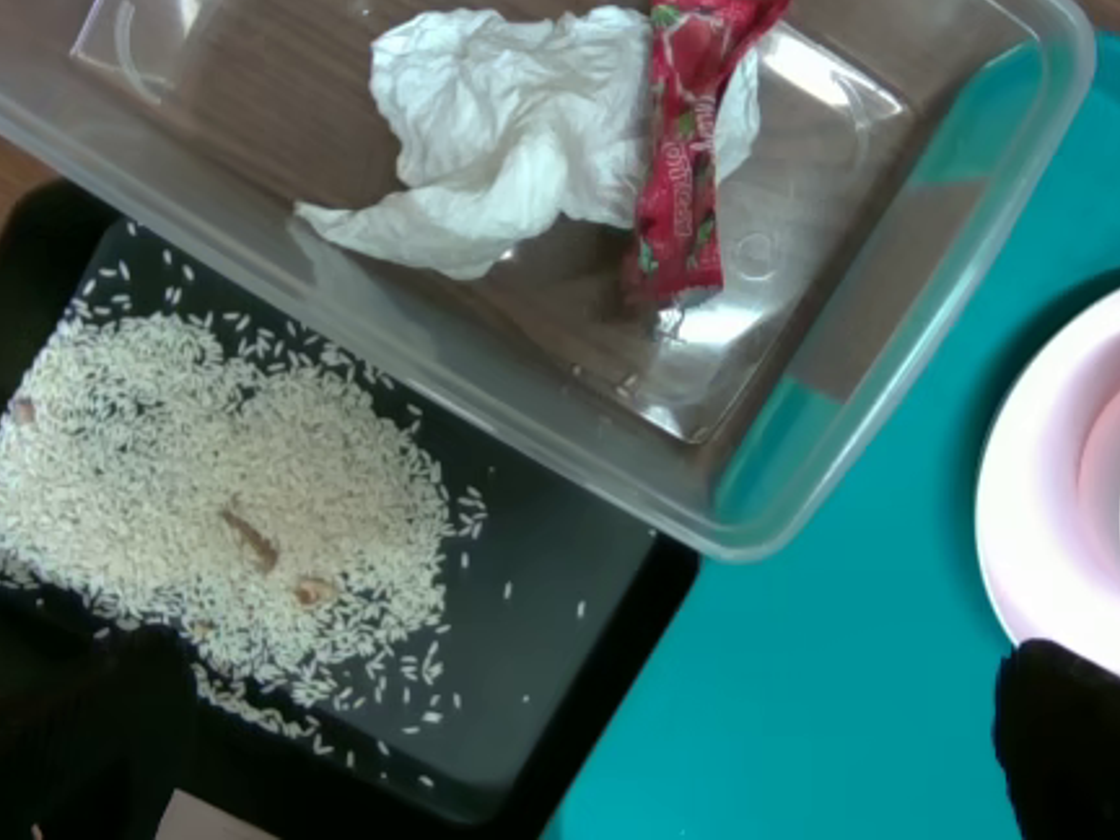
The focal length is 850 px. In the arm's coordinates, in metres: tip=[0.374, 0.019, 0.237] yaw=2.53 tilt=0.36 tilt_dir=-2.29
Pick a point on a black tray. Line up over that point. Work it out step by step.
Black tray: pixel (563, 545)
Where the gripper would land: (575, 427)
Gap right in the image ~ -0.003 m
Gap up in the image ~ -0.060 m
Image right, in the arm's axes = (cos(yaw), sin(yaw)) = (cos(2.53), sin(2.53)) = (-0.819, 0.574)
Image up, in the arm's axes = (-sin(yaw), cos(yaw)) = (-0.574, -0.819)
Move = gap right * image right + gap up * image up = -0.003 * (-0.819, 0.574) + (-0.060) * (-0.574, -0.819) = (0.037, 0.047) m
New position = tip + move = (0.374, 0.019) + (0.037, 0.047) = (0.411, 0.066) m
Distance to move = sqrt(0.037**2 + 0.047**2) = 0.060 m
Lined up before the move (within 0.02 m)? 0.060 >= 0.02, so no
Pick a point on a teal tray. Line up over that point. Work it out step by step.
Teal tray: pixel (799, 724)
Where the gripper would land: (575, 427)
Gap right in the image ~ 0.096 m
Gap up in the image ~ -0.137 m
Image right, in the arm's axes = (cos(yaw), sin(yaw)) = (cos(2.53), sin(2.53)) = (-0.819, 0.574)
Image up, in the arm's axes = (-sin(yaw), cos(yaw)) = (-0.574, -0.819)
Move = gap right * image right + gap up * image up = 0.096 * (-0.819, 0.574) + (-0.137) * (-0.574, -0.819) = (0.000, 0.167) m
New position = tip + move = (0.374, 0.019) + (0.000, 0.167) = (0.374, 0.186) m
Distance to move = sqrt(0.000**2 + 0.167**2) = 0.167 m
Lined up before the move (within 0.02 m)? 0.167 >= 0.02, so no
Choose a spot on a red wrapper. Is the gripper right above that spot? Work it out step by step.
Red wrapper: pixel (714, 22)
Where the gripper would land: (575, 427)
Gap right in the image ~ 0.048 m
Gap up in the image ~ 0.139 m
Image right, in the arm's axes = (cos(yaw), sin(yaw)) = (cos(2.53), sin(2.53)) = (-0.819, 0.574)
Image up, in the arm's axes = (-sin(yaw), cos(yaw)) = (-0.574, -0.819)
Move = gap right * image right + gap up * image up = 0.048 * (-0.819, 0.574) + 0.139 * (-0.574, -0.819) = (-0.119, -0.086) m
New position = tip + move = (0.374, 0.019) + (-0.119, -0.086) = (0.255, -0.067) m
Distance to move = sqrt((-0.119)**2 + (-0.086)**2) = 0.147 m
Lined up (within 0.02 m)? 0.147 >= 0.02, so no
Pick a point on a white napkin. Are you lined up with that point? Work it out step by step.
White napkin: pixel (512, 99)
Where the gripper would land: (575, 427)
Gap right in the image ~ -0.022 m
Gap up in the image ~ 0.106 m
Image right, in the arm's axes = (cos(yaw), sin(yaw)) = (cos(2.53), sin(2.53)) = (-0.819, 0.574)
Image up, in the arm's axes = (-sin(yaw), cos(yaw)) = (-0.574, -0.819)
Move = gap right * image right + gap up * image up = -0.022 * (-0.819, 0.574) + 0.106 * (-0.574, -0.819) = (-0.043, -0.099) m
New position = tip + move = (0.374, 0.019) + (-0.043, -0.099) = (0.331, -0.080) m
Distance to move = sqrt((-0.043)**2 + (-0.099)**2) = 0.108 m
Lined up (within 0.02 m)? 0.108 >= 0.02, so no
